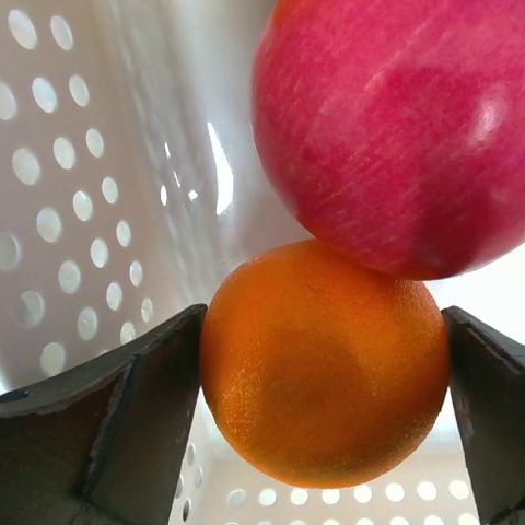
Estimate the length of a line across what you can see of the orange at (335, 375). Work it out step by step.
Actual size ≈ 7.1 cm
Endpoints: (204, 323), (437, 416)
Size in the image = sqrt((437 - 204)^2 + (416 - 323)^2) = 251 px
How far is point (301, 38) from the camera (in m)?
0.083
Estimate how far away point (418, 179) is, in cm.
8.5
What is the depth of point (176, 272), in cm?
16.8
